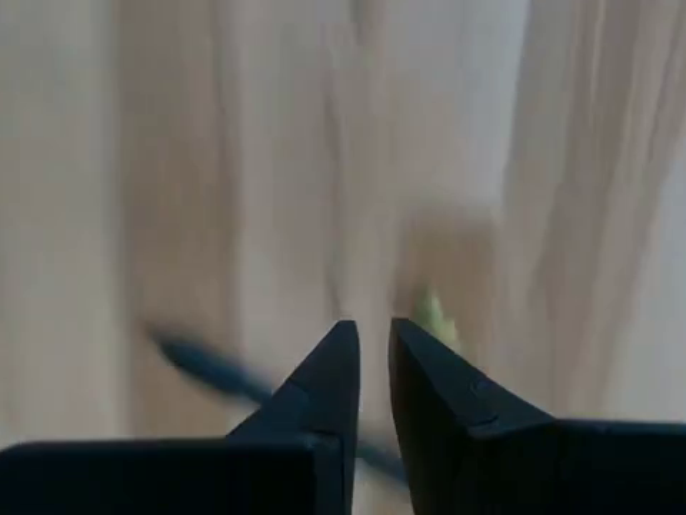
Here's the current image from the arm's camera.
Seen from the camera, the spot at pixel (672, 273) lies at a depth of 164 mm.
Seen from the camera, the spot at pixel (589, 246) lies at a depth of 162 mm.
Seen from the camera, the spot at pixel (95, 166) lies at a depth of 158 mm.
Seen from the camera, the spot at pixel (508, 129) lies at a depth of 154 mm.
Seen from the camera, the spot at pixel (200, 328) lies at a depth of 171 mm.
